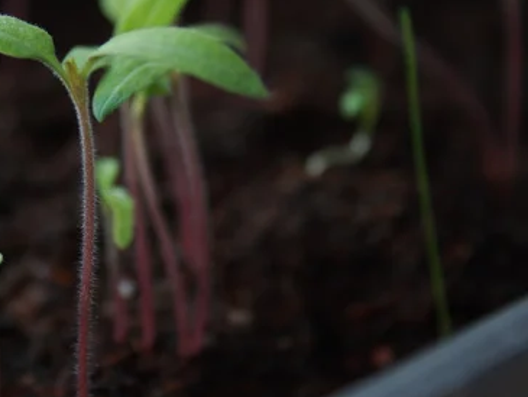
1. What distance separates the young sprout @ x=424, y=177 from the broad green leaf @ x=187, y=57 in cm? Return JSON.
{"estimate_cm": 6.3}
2. is the camera less than 10 centimetres away from the young sprout @ x=424, y=177
Return JSON.
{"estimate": false}
3. camera to the point at x=253, y=189 distance pls
I need it in cm. Return JSON.
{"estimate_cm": 29.8}
4. When you look at this photo, can you tell me which of the two, the point at x=206, y=119 or the broad green leaf @ x=187, y=57, is positioned farther away from the camera that took it? Return JSON.
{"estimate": "point at x=206, y=119"}
5. What is the direct line distance between the point at x=253, y=189 and the point at x=206, y=119 in cm? Return JSON.
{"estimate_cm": 3.2}
